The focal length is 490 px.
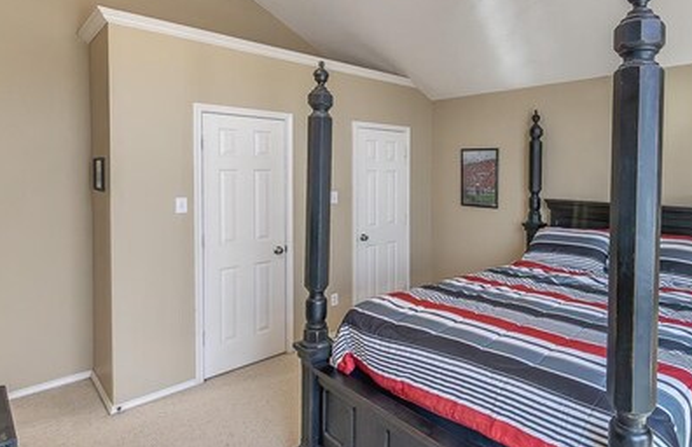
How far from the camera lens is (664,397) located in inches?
58.0

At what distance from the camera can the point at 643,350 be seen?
1.14m

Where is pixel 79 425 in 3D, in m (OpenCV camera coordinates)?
(-1.56, 1.20, 3.00)

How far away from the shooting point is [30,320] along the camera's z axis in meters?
3.49

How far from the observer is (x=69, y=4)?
358 cm

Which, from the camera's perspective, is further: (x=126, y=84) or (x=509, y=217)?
(x=509, y=217)

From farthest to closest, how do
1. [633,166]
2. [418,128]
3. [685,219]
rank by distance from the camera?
[418,128] → [685,219] → [633,166]

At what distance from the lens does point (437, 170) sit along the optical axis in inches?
198

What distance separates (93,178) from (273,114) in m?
1.32

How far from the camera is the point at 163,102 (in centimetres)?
328

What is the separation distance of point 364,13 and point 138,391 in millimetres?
3178

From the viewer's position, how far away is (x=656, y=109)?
1119 mm

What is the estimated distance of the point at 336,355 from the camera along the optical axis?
2364 millimetres

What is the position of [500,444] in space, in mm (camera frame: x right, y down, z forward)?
(541, 768, 1646)

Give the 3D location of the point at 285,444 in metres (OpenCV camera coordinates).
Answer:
(-0.32, 1.22, 2.71)

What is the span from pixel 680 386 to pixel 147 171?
3.04 metres

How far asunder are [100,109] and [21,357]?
1749 mm

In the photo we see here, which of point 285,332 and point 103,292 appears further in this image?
point 285,332

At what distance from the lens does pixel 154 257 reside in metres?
3.31

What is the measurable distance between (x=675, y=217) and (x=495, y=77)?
1.85m

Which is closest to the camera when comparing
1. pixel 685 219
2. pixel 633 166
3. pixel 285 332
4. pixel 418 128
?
pixel 633 166

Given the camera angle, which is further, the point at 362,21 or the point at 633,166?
the point at 362,21

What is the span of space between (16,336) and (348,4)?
335 centimetres
